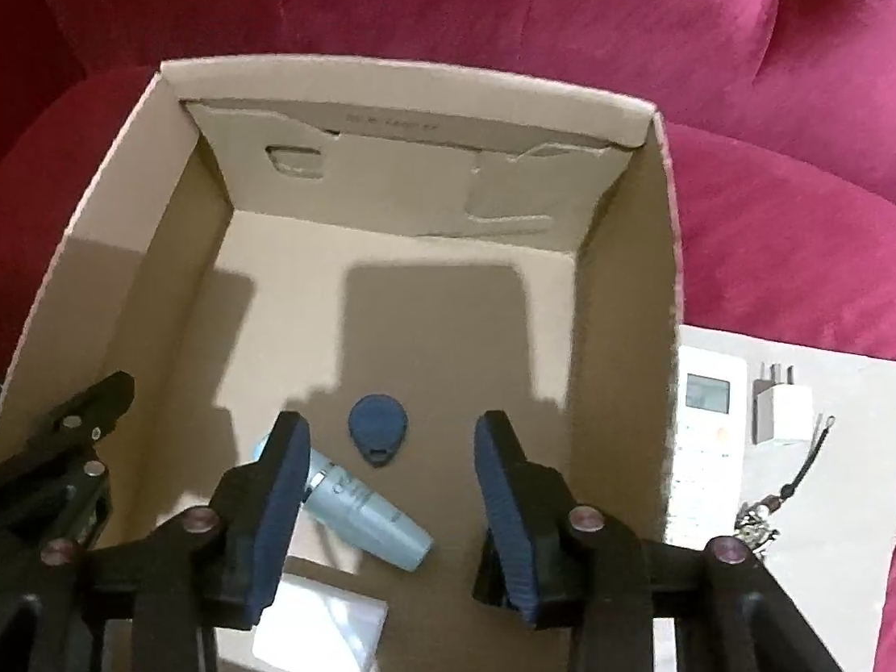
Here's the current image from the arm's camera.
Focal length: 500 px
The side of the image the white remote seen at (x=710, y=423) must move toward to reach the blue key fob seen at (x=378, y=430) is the left.
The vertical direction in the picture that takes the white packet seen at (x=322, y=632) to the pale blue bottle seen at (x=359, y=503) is up.
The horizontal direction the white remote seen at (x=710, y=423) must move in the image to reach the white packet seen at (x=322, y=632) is left.
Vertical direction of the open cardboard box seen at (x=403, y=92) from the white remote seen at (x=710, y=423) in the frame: up
